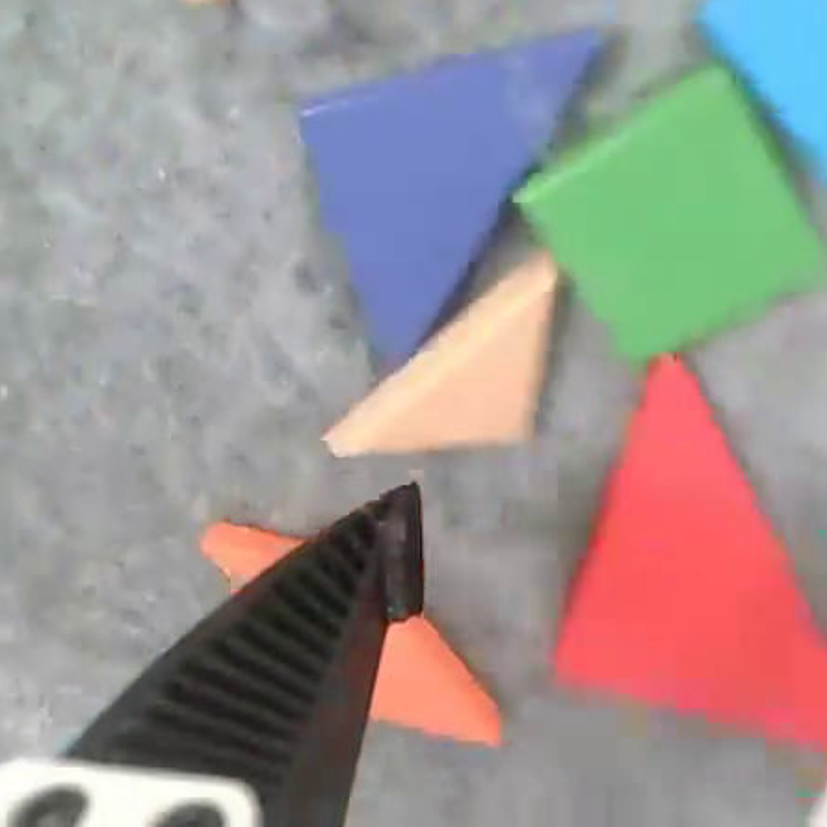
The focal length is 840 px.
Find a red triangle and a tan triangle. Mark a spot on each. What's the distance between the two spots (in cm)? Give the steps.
Red triangle: pixel (692, 584), depth ~ 16.6 cm
Tan triangle: pixel (458, 383), depth ~ 14.9 cm
Offset across the image ~ 6.1 cm
Depth offset = 16.6 - 14.9 = 1.7 cm
Distance = sqrt(offset across the image**2 + depth offset**2) = sqrt(6.1**2 + 1.7**2) = 6.3 cm
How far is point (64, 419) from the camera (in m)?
0.168
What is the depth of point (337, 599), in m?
0.102
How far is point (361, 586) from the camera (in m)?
0.106
